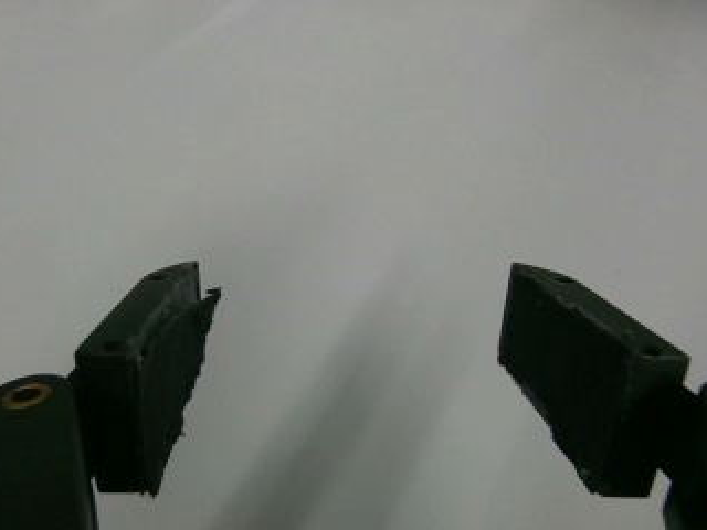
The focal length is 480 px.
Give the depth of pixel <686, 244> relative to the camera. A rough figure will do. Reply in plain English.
The depth is 22 centimeters.
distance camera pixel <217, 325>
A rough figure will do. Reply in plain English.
Depth: 17 centimeters.
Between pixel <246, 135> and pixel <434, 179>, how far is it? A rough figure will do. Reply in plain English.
Best guess: 9 centimeters.
